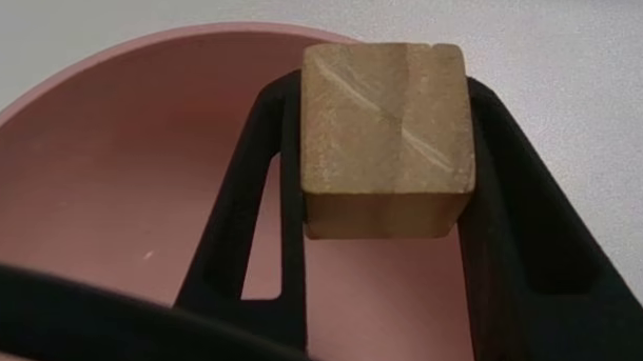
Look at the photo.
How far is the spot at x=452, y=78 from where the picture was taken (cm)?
Roughly 13.0 cm from the viewpoint.
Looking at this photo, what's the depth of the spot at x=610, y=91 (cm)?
Maybe 23.7 cm.
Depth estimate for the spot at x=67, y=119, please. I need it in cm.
The camera is 16.3 cm from the spot at x=67, y=119.
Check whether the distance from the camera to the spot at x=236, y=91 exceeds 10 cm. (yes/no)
yes
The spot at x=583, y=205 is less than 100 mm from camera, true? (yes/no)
no
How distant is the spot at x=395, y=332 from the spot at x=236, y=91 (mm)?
The distance is about 83 mm.
